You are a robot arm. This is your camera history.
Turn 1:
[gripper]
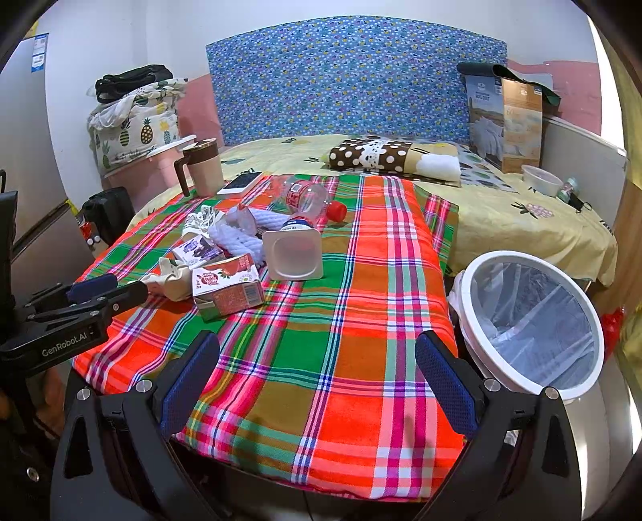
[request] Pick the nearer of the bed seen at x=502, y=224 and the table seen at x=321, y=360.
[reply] the table
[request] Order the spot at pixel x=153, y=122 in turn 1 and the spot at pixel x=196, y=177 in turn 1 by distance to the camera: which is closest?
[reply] the spot at pixel x=196, y=177 in turn 1
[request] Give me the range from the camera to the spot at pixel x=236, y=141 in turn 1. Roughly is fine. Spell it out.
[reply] one thousand four hundred seventy-seven millimetres
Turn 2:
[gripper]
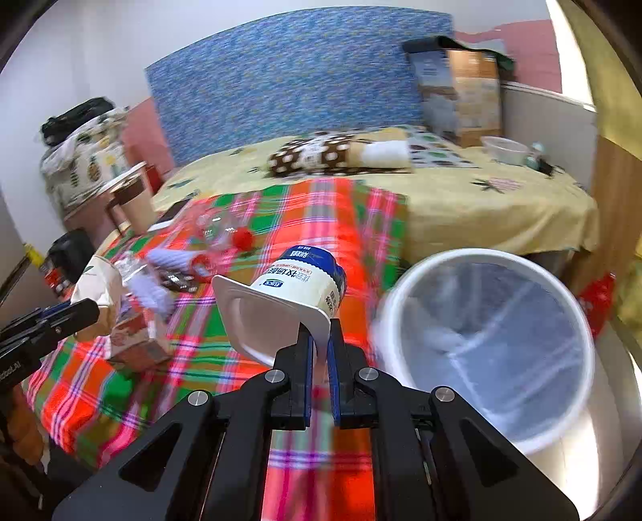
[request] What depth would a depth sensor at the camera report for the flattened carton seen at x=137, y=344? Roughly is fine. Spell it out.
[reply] one hundred eighty-seven millimetres
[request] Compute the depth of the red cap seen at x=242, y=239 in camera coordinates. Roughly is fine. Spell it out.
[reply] three hundred five millimetres
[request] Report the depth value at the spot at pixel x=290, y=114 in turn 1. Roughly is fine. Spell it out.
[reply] one thousand three hundred twenty-three millimetres
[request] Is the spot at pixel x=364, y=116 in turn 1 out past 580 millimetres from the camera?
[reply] yes
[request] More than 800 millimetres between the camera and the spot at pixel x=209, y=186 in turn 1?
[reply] no
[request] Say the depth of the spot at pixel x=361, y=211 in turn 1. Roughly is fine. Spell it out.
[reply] three hundred ninety-four millimetres
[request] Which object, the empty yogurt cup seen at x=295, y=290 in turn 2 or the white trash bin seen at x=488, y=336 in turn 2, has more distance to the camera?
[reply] the white trash bin
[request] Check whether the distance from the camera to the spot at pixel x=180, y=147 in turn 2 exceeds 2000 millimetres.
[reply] no
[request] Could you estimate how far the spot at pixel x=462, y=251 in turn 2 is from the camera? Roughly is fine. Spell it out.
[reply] two hundred sixty-three millimetres
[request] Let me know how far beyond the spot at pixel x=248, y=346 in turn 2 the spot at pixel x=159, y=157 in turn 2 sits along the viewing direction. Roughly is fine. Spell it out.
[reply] one thousand one hundred ninety millimetres
